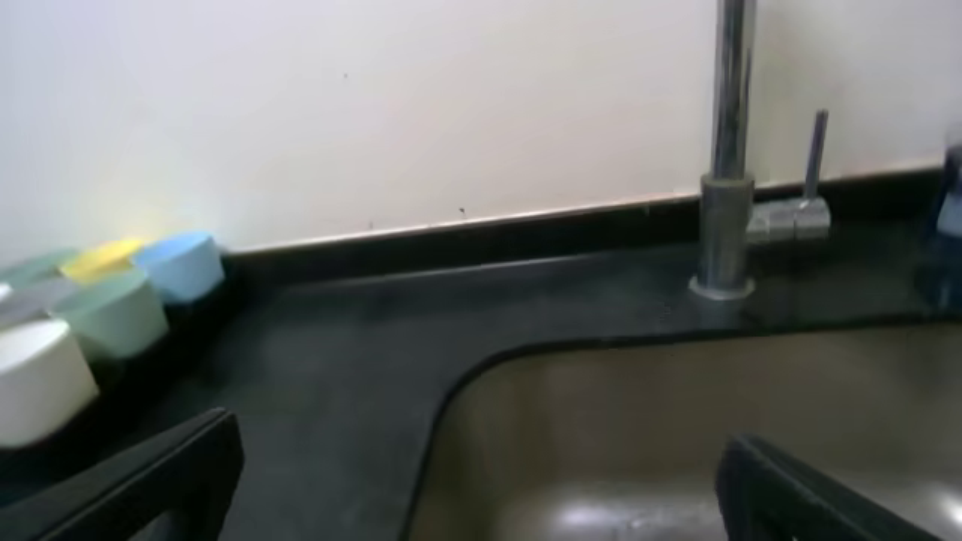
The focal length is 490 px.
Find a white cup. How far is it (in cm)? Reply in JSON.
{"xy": [48, 388], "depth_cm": 34.2}
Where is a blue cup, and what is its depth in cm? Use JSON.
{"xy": [178, 262], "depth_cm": 47.1}
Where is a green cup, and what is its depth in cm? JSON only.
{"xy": [111, 313], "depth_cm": 39.9}
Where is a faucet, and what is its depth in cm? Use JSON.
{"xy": [740, 223], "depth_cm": 35.8}
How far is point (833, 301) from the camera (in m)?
0.354
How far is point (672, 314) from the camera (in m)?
0.377
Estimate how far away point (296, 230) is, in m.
0.534
